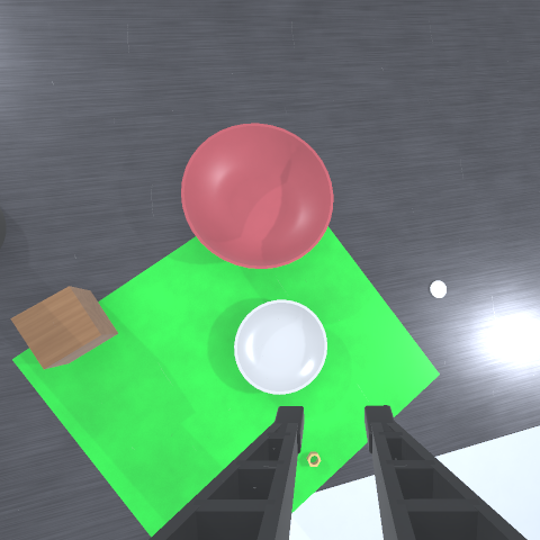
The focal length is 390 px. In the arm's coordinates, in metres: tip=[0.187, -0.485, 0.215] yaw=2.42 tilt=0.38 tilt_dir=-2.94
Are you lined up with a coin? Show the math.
Coin: at (438, 289)
Where the gripper would land: (269, 353)
Gap right in the image ≈ 0.204 m
Gap up in the image ≈ 0.070 m
Image right, in the arm's axes = (cos(yaw), sin(yaw)) = (cos(2.42), sin(2.42)) = (-0.751, 0.661)
Image up, in the arm's axes = (-sin(yaw), cos(yaw)) = (-0.661, -0.751)
Move = gap right · image right + gap up · image up = 0.204 · (-0.751, 0.661) + 0.070 · (-0.661, -0.751) = (-0.199, 0.082) m
New position = tip + move = (0.187, -0.485) + (-0.199, 0.082) = (-0.012, -0.403) m
Length of the move = √((-0.199)² + 0.082²) = 0.215 m
Lined up (within 0.02 m)? 0.215 ≥ 0.02, so no
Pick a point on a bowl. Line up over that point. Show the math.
Bowl: at (280, 347)
Where the gripper would land: (269, 353)
Gap right in the image ≈ 0.012 m
Gap up in the image ≈ 0.006 m
Image right, in the arm's axes = (cos(yaw), sin(yaw)) = (cos(2.42), sin(2.42)) = (-0.751, 0.661)
Image up, in the arm's axes = (-sin(yaw), cos(yaw)) = (-0.661, -0.751)
Move = gap right · image right + gap up · image up = 0.012 · (-0.751, 0.661) + 0.006 · (-0.661, -0.751) = (-0.013, 0.003) m
New position = tip + move = (0.187, -0.485) + (-0.013, 0.003) = (0.174, -0.482) m
Length of the move = √((-0.013)² + 0.003²) = 0.013 m
Lined up already (within 0.02 m)? 0.013 < 0.02, so yes
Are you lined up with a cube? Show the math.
Cube: at (64, 326)
Where the gripper would land: (269, 353)
Gap right in the image ≈ -0.182 m
Gap up in the image ≈ 0.031 m
Image right, in the arm's axes = (cos(yaw), sin(yaw)) = (cos(2.42), sin(2.42)) = (-0.751, 0.661)
Image up, in the arm's axes = (-sin(yaw), cos(yaw)) = (-0.661, -0.751)
Move = gap right · image right + gap up · image up = -0.182 · (-0.751, 0.661) + 0.031 · (-0.661, -0.751) = (0.116, -0.144) m
New position = tip + move = (0.187, -0.485) + (0.116, -0.144) = (0.303, -0.629) m
Length of the move = √(0.116² + (-0.144)²) = 0.185 m
Lined up (within 0.02 m)? 0.185 ≥ 0.02, so no
